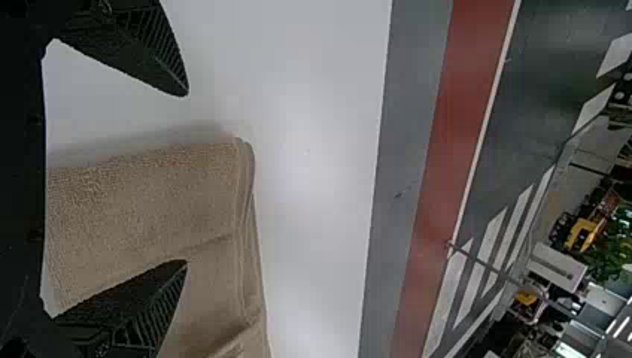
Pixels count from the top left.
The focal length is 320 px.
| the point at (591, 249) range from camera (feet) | 23.8 |
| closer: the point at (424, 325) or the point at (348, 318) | point at (348, 318) |
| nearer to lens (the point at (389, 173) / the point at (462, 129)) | point at (389, 173) |
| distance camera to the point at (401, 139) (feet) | 6.6 |
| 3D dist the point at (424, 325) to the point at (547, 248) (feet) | 12.9 |
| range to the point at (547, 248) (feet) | 20.5 |
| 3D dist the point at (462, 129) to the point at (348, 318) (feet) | 7.5 |
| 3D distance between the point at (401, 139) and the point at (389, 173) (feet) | 0.8 |
